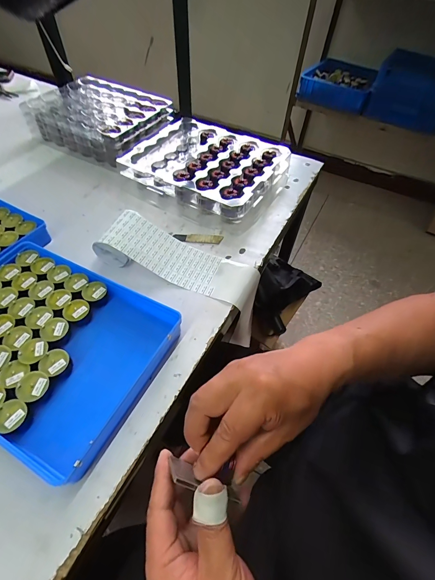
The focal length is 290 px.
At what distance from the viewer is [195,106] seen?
2.278 meters

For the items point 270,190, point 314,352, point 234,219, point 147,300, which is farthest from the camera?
point 270,190

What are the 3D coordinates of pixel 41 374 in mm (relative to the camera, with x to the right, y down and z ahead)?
(-218, 104, 356)

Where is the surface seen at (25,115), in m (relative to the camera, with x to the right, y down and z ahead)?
(-0.477, -0.434, 0.716)

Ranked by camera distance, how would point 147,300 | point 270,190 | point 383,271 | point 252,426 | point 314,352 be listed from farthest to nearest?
point 383,271 → point 270,190 → point 147,300 → point 314,352 → point 252,426

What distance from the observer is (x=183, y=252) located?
20.44 inches

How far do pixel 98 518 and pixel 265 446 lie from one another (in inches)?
7.91

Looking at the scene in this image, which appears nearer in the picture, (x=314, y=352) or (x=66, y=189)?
(x=314, y=352)

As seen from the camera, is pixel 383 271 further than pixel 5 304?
Yes

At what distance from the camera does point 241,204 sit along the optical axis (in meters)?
0.532

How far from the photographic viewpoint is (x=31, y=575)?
0.272 metres

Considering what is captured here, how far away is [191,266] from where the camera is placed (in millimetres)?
507

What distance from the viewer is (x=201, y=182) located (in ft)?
1.866

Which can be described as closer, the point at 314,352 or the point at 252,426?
the point at 252,426

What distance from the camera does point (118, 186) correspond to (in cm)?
64.1

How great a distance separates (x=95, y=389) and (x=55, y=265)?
214 millimetres

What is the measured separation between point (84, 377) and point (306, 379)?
291 millimetres

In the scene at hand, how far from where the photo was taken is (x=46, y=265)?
1.527 feet

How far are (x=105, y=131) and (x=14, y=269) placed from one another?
0.392 metres

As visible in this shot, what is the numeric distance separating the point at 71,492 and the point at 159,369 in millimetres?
160

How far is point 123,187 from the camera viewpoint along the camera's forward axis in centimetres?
64.3

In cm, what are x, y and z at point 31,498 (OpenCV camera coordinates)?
(-19.7, 22.2, 30.6)

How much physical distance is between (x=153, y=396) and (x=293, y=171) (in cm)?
59.1
